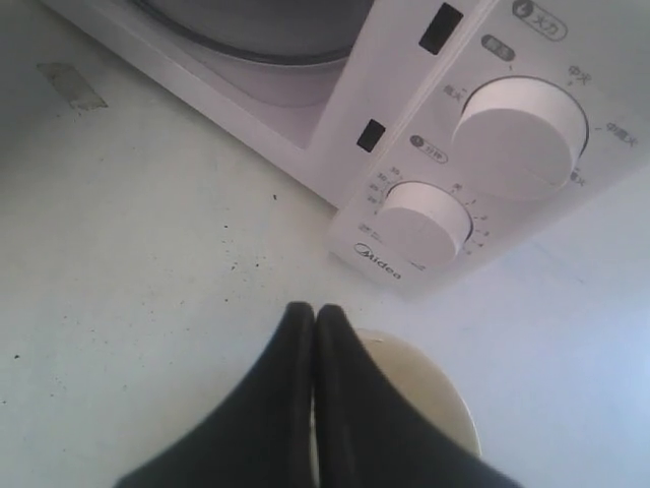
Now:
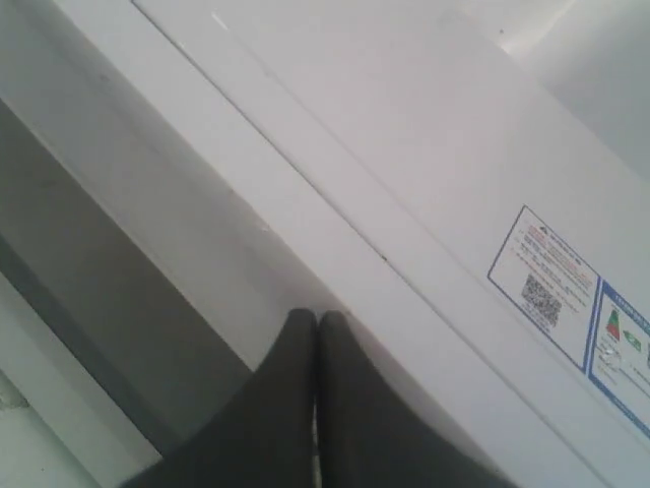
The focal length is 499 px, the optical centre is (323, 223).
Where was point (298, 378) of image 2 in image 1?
on the gripper
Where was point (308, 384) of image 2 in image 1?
on the gripper
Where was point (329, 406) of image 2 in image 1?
on the gripper
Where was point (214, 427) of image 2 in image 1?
on the gripper
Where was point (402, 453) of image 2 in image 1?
on the gripper
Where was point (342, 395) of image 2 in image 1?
on the gripper
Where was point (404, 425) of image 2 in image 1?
on the gripper
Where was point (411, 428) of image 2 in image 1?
on the gripper
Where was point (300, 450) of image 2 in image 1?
on the gripper
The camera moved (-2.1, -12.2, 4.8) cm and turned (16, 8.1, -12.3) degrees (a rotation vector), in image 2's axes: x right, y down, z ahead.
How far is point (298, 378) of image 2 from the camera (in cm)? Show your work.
Match in image 1: it moves with the camera, so can't triangulate
Depth ≈ 8.7 cm
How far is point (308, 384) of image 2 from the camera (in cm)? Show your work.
Match in image 1: it moves with the camera, so can't triangulate
Depth ≈ 8.8 cm
